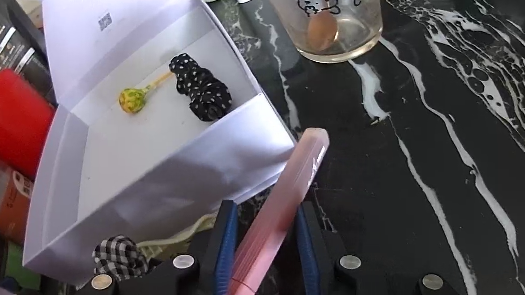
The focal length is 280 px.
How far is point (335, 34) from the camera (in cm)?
16.8
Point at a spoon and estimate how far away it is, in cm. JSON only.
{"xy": [322, 32], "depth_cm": 16.8}
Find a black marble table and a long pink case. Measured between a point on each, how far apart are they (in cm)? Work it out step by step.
Black marble table: pixel (475, 143), depth ≈ 11.7 cm
Long pink case: pixel (273, 234), depth ≈ 11.1 cm
Offset across the image ≈ 11.5 cm
Depth offset = 11.7 - 11.1 = 0.6 cm
Straight-line distance = √(offset across the image² + depth offset²) = √(11.5² + 0.6²) = 11.5 cm
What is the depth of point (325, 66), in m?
0.196
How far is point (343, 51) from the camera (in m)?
0.181
